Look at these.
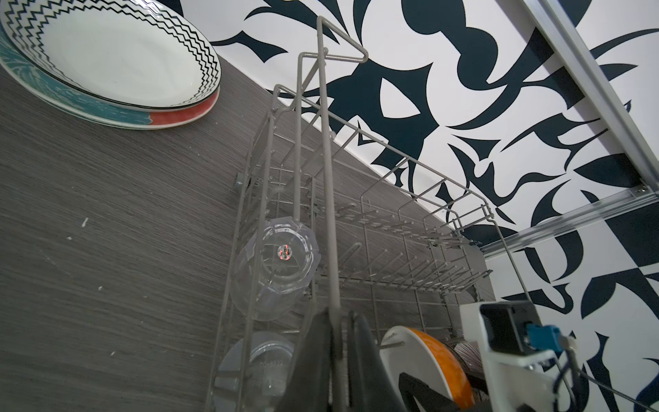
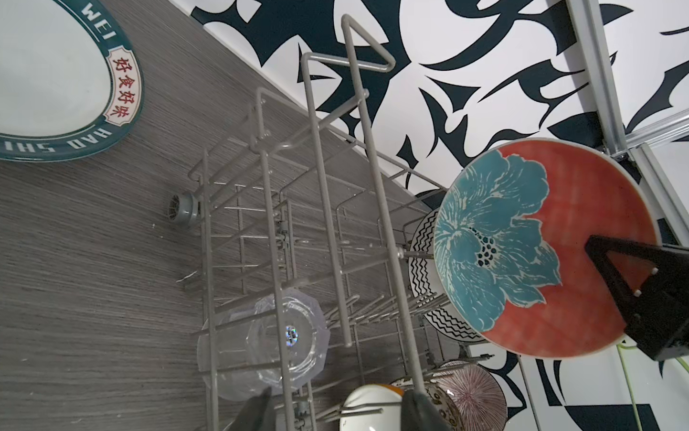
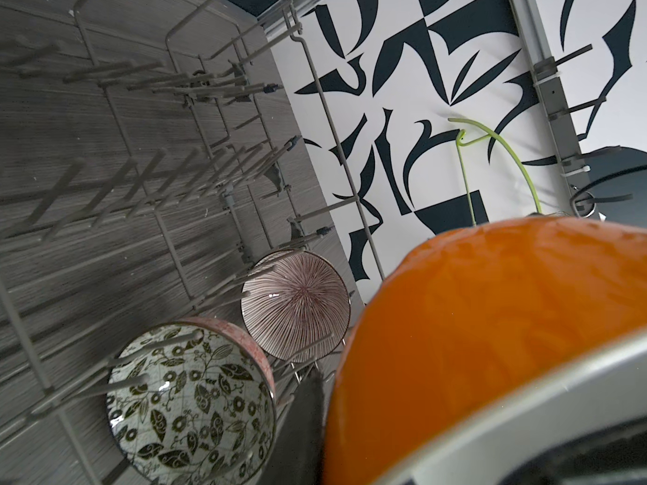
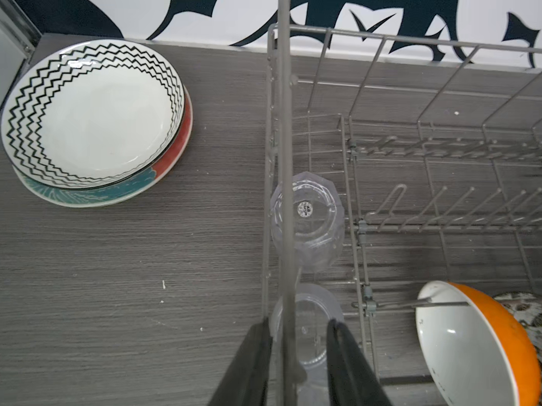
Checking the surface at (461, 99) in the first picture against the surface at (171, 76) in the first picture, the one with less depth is the surface at (171, 76) in the first picture.
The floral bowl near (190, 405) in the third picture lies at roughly 0.266 m from the camera.
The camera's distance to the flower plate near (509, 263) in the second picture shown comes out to 0.381 m.
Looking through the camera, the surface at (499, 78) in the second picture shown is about 0.613 m away.
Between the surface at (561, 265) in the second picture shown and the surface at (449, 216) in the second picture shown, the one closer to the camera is the surface at (561, 265) in the second picture shown.
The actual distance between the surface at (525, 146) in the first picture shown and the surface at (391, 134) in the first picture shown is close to 0.324 m.
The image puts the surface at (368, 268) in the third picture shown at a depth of 0.743 m.
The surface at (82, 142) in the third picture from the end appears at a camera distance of 0.269 m.
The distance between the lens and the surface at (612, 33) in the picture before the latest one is 0.480 m.
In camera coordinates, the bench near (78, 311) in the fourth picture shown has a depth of 0.318 m.
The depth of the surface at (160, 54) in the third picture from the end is 0.383 m.
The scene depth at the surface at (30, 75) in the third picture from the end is 0.267 m.
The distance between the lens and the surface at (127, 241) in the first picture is 0.250 m.
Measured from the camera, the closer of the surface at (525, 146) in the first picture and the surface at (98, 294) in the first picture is the surface at (98, 294) in the first picture.
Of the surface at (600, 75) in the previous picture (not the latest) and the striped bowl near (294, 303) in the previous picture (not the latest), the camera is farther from the surface at (600, 75) in the previous picture (not the latest).
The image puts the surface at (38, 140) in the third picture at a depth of 0.238 m.
